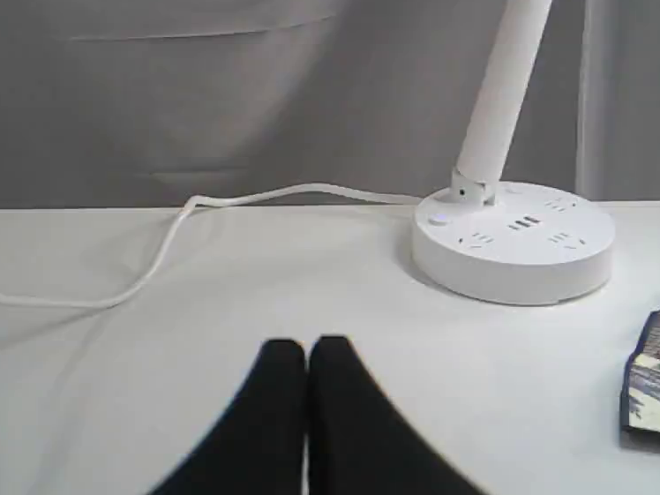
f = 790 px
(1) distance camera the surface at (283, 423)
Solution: Roughly 90 mm
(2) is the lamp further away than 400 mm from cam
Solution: Yes
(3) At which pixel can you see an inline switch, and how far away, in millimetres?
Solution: I don't see an inline switch.
